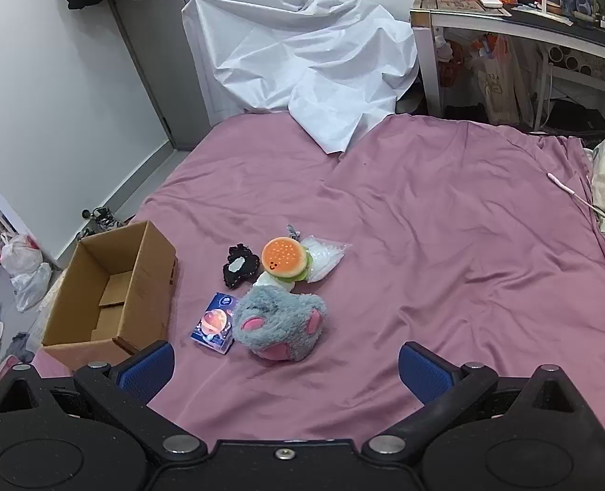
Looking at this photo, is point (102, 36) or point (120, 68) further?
point (120, 68)

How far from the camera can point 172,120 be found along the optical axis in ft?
5.625

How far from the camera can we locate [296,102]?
2.551 feet

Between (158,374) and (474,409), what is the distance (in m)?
0.100

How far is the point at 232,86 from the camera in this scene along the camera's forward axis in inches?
32.30

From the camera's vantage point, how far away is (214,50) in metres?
0.797

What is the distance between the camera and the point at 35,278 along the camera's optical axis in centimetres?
120.6

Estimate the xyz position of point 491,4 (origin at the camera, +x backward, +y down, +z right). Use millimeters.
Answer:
(-530, -514, 408)

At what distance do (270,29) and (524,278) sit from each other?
0.892 m

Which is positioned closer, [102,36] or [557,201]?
[557,201]

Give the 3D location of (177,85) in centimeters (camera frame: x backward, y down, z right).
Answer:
(-151.1, -79.0, -59.9)

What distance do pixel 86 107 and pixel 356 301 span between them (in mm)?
1552

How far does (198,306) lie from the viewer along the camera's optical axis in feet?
1.546

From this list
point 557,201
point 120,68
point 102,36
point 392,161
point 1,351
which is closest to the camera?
point 557,201

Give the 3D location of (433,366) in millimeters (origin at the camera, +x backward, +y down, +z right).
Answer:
(-101, 38, 42)

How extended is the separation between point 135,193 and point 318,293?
151.6 centimetres

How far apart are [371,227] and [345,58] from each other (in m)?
0.525

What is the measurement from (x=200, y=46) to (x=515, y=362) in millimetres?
996

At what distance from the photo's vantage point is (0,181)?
3.288 ft

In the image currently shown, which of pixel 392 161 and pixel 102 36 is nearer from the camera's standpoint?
pixel 392 161

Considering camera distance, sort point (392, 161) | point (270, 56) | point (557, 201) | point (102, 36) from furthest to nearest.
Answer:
1. point (102, 36)
2. point (270, 56)
3. point (392, 161)
4. point (557, 201)

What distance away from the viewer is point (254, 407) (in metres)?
0.349

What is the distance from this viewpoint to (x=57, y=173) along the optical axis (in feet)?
4.092
